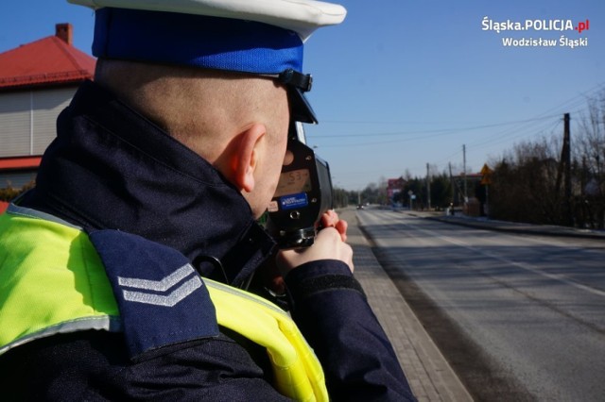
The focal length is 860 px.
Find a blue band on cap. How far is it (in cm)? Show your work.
Pixel: (195, 41)
Opposite edges: (95, 30), (301, 53)
Span in pixels = √((301 − 95)² + (53 − 30)²) = 207 px
True span ≈ 19.7 cm
Distance = focal length × true span ÷ span in pixels = 860 × 19.7 ÷ 207 = 81.8 cm
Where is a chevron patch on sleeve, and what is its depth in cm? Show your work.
Pixel: (154, 292)
Opposite edges: (103, 230), (194, 339)
Span in pixels = √((194 − 103)² + (339 − 230)²) = 142 px
True span ≈ 11.6 cm
Distance = focal length × true span ÷ span in pixels = 860 × 11.6 ÷ 142 = 70.3 cm
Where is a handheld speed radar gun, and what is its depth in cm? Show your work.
Pixel: (300, 193)
Opposite edges: (293, 247), (302, 124)
Span in pixels = √((302 − 293)² + (247 − 124)²) = 123 px
True span ≈ 15.2 cm
Distance = focal length × true span ÷ span in pixels = 860 × 15.2 ÷ 123 = 106.3 cm
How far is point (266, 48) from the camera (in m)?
0.845
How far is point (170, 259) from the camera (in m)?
0.743
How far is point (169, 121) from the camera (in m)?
0.815
